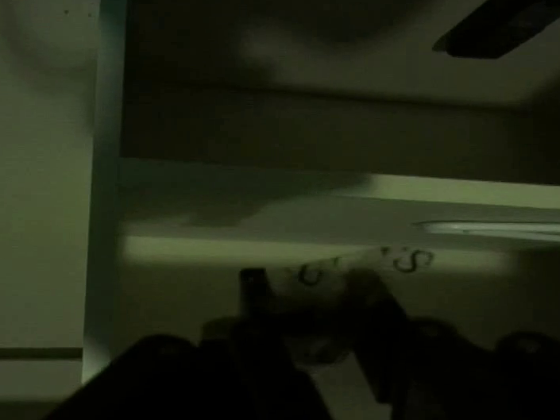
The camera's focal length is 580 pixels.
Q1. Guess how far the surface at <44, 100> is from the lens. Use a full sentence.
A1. The distance between the camera and the surface at <44, 100> comes out to 24.2 in.

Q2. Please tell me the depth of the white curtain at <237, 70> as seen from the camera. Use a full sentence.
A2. I don't see a white curtain.

